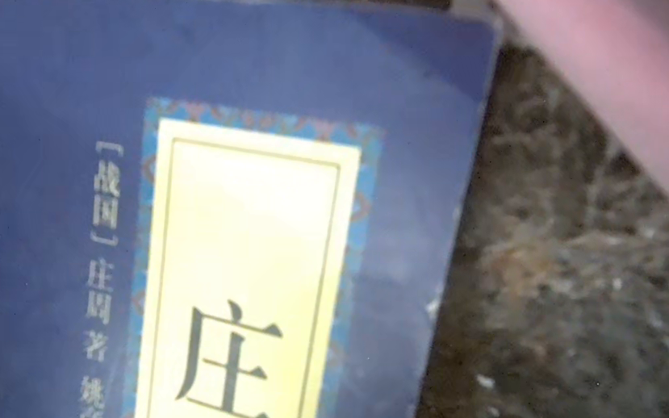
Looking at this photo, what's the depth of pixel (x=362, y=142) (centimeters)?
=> 7.8 centimeters
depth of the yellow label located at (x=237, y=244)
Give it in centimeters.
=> 8.0 centimeters
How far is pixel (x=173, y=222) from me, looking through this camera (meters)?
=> 0.082 meters
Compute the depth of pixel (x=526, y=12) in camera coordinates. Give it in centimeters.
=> 7.8 centimeters
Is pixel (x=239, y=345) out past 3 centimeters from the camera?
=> yes
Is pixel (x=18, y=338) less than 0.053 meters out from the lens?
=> no
